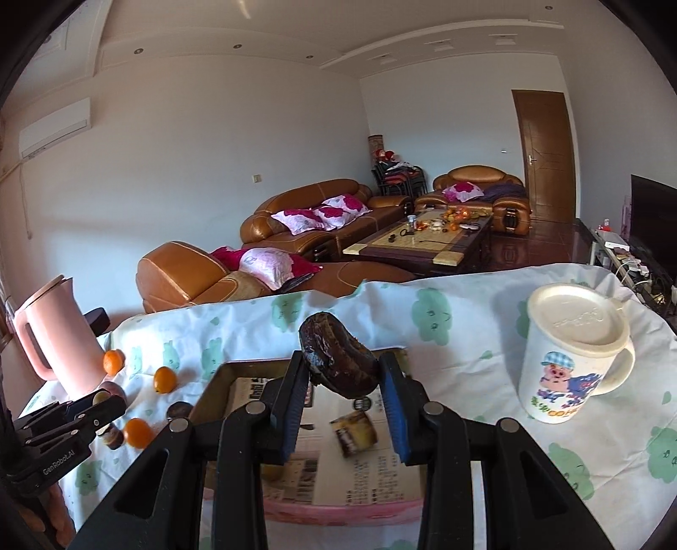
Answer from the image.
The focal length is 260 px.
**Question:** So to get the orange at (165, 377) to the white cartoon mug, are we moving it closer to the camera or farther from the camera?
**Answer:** closer

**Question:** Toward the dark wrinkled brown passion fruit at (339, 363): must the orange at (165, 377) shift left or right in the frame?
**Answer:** right

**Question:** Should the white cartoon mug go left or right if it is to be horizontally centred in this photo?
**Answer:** left

